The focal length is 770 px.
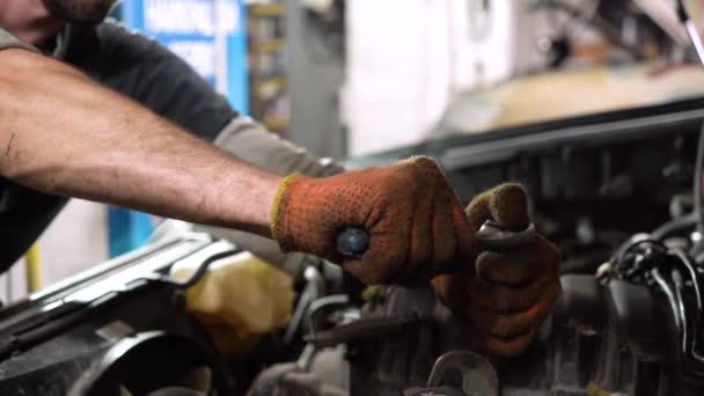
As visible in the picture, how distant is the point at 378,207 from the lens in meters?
0.70

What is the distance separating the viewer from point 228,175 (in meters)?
0.78

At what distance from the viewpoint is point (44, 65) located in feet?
2.83

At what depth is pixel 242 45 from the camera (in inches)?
142

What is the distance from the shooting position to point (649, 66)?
2.28 meters

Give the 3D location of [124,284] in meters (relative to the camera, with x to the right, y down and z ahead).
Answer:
(-0.33, 0.13, 1.13)

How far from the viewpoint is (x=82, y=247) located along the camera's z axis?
2.32m

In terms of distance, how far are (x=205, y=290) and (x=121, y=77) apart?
1.64ft

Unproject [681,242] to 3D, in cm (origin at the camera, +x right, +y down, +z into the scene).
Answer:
(58, 8, 136)

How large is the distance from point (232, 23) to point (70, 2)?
93.7 inches

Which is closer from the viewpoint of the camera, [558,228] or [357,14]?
[558,228]

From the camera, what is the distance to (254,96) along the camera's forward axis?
518 centimetres

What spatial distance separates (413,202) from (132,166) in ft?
0.96

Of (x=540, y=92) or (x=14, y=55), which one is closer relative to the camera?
(x=14, y=55)

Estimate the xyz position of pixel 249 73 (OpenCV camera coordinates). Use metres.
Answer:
(-0.68, -0.82, 5.09)

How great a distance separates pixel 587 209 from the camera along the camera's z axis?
2029mm

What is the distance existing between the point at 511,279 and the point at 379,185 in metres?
0.24

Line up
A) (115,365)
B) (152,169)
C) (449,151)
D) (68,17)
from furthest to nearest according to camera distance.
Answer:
(449,151) → (68,17) → (115,365) → (152,169)

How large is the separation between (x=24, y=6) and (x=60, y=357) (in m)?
0.60

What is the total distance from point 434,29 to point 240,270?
151 inches

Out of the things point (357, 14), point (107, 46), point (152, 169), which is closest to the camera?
point (152, 169)

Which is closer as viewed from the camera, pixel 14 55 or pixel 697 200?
pixel 14 55

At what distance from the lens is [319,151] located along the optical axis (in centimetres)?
576
